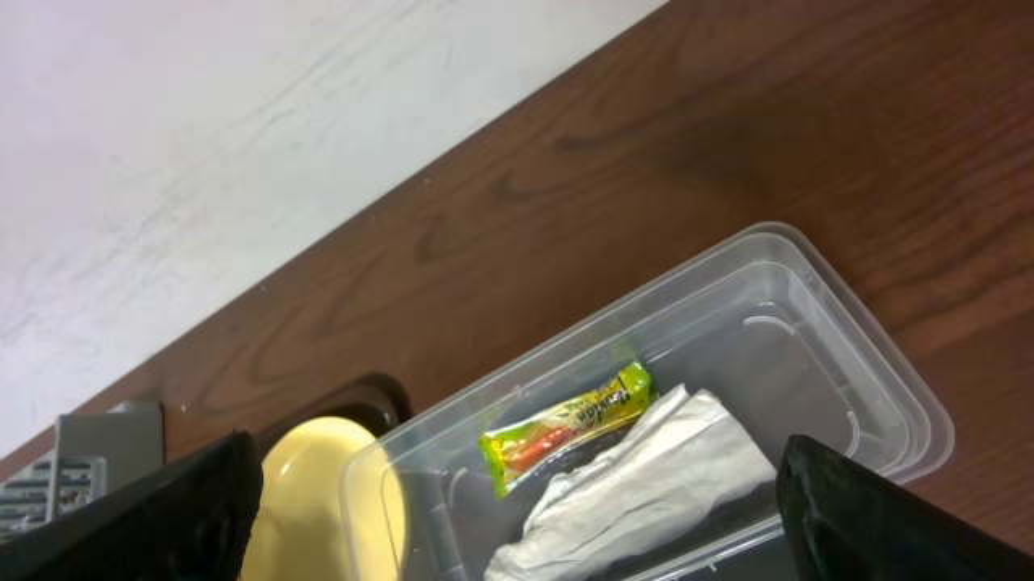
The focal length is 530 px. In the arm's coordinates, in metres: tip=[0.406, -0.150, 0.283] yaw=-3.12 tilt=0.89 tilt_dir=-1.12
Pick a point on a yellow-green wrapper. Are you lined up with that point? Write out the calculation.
Yellow-green wrapper: at (598, 412)
Where the gripper would land if lowered vertically: (715, 481)
Gap right in the image ≈ -0.069 m
Gap up in the image ≈ 0.045 m
Image right, in the arm's axes = (cos(yaw), sin(yaw)) = (cos(-3.12), sin(-3.12)) = (-1.000, -0.022)
Image up, in the arm's axes = (-sin(yaw), cos(yaw)) = (0.022, -1.000)
Move = gap right × image right + gap up × image up = -0.069 × (-1.000, -0.022) + 0.045 × (0.022, -1.000) = (0.070, -0.043) m
Goal = tip + move = (0.406, -0.150) + (0.070, -0.043) = (0.476, -0.193) m
Length of the move = √(0.070² + (-0.043)²) = 0.082 m
Lined up (within 0.02 m)? 0.082 ≥ 0.02, so no
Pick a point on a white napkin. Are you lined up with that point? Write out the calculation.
White napkin: at (687, 462)
Where the gripper would land if lowered vertically: (715, 481)
Gap right in the image ≈ -0.015 m
Gap up in the image ≈ 0.011 m
Image right, in the arm's axes = (cos(yaw), sin(yaw)) = (cos(-3.12), sin(-3.12)) = (-1.000, -0.022)
Image up, in the arm's axes = (-sin(yaw), cos(yaw)) = (0.022, -1.000)
Move = gap right × image right + gap up × image up = -0.015 × (-1.000, -0.022) + 0.011 × (0.022, -1.000) = (0.015, -0.011) m
Goal = tip + move = (0.406, -0.150) + (0.015, -0.011) = (0.421, -0.161) m
Length of the move = √(0.015² + (-0.011)²) = 0.019 m
Lined up (within 0.02 m)? 0.019 < 0.02, so yes
